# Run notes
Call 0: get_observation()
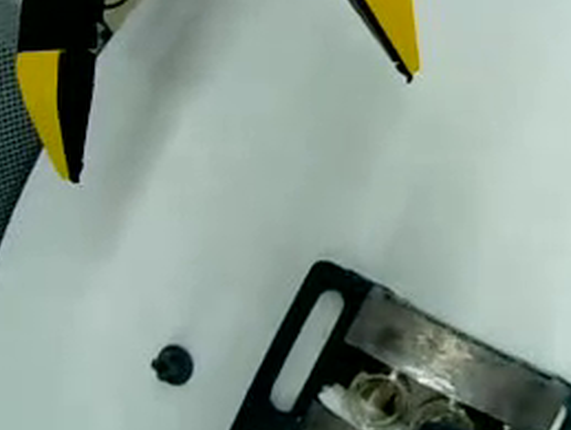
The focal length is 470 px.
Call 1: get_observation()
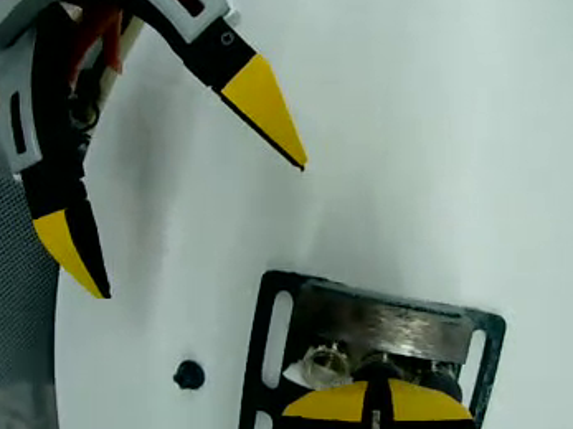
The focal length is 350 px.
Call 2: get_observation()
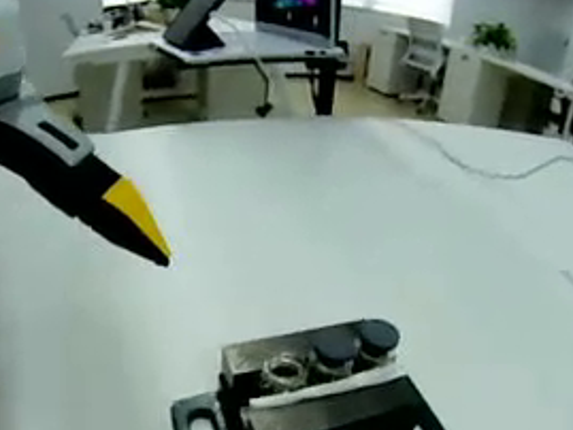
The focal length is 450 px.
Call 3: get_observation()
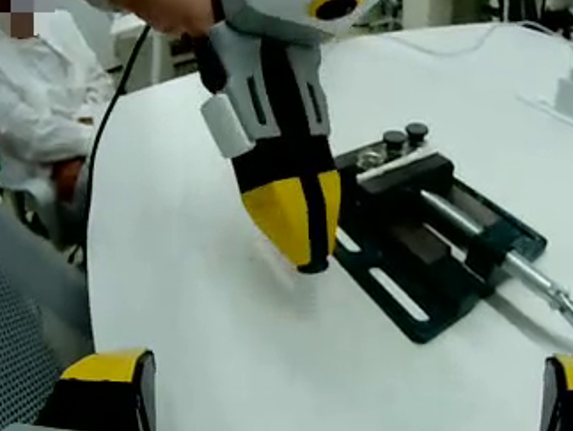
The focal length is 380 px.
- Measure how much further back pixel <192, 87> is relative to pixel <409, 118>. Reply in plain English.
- The range offset of pixel <192, 87> beyond pixel <409, 118> is 18.0 cm.
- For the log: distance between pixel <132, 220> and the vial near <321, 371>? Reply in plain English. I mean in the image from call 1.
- A string stretched from pixel <132, 220> to the vial near <321, 371> would measure 16.3 cm.
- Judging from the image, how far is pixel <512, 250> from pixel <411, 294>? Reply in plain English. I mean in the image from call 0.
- Pixel <512, 250> and pixel <411, 294> sit about 4.8 cm from each other.
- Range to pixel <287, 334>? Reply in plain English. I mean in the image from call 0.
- The range from the camera to pixel <287, 334> is 19.3 cm.
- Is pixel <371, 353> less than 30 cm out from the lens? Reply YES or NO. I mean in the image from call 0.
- YES
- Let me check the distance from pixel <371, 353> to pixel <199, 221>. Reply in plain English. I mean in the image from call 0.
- Between pixel <371, 353> and pixel <199, 221>, the distance is 10.7 cm.
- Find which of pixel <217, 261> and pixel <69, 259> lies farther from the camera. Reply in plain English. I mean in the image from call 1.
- Of pixel <217, 261> and pixel <69, 259>, the more remote from the camera is pixel <217, 261>.
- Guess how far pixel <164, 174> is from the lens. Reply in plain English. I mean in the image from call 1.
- The estimated depth of pixel <164, 174> from the camera is 22.6 cm.
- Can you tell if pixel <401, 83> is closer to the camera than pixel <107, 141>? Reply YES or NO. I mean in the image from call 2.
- NO
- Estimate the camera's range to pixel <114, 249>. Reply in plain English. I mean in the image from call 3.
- The scene depth at pixel <114, 249> is 29.9 cm.
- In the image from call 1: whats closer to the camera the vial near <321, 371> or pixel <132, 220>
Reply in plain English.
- In the depth comparison of the vial near <321, 371> and pixel <132, 220>, the closer one is the vial near <321, 371>.
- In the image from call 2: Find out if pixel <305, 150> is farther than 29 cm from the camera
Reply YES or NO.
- YES
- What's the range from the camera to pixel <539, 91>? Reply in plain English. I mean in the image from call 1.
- By my estimate, pixel <539, 91> is 17.2 cm from the camera.
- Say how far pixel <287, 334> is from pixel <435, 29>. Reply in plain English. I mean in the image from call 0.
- Taking depth into account, pixel <287, 334> and pixel <435, 29> are 15.9 cm apart.
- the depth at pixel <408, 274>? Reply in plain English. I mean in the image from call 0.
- Pixel <408, 274> appears at a camera distance of 18.9 cm.
